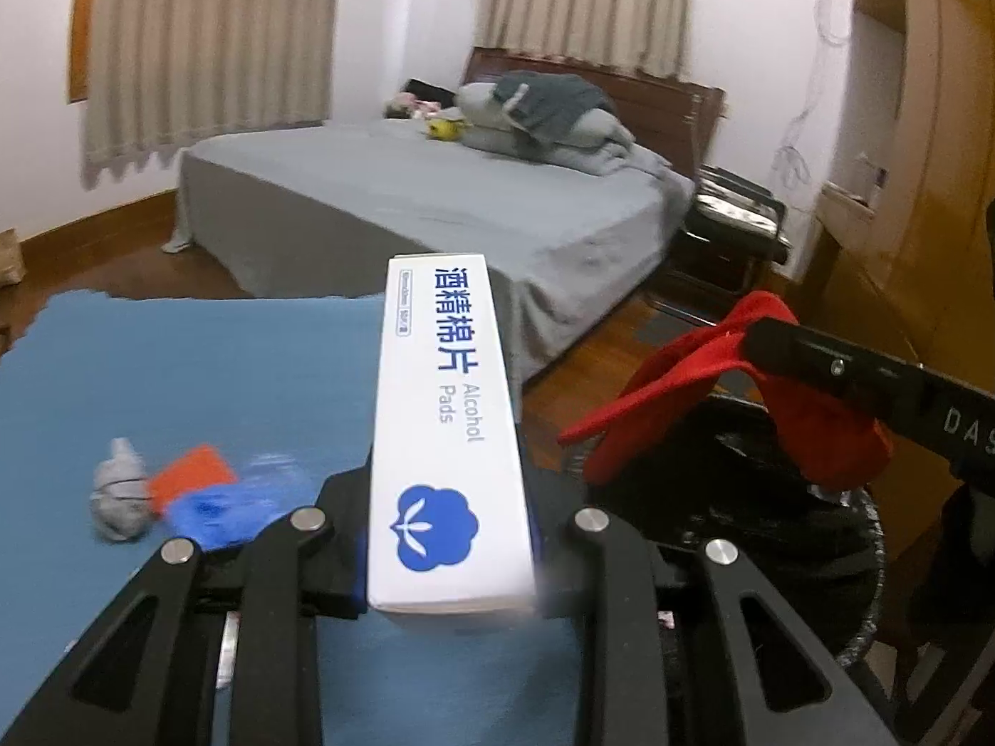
the alcohol-pad box at (446, 422), width
A rough figure will do. Use a full sentence. -> The breadth of the alcohol-pad box at (446, 422) is about 3 cm.
Where in the image do you see the tabletop, and how far from the camera (in centimeters)? -> (90, 379), 33 cm
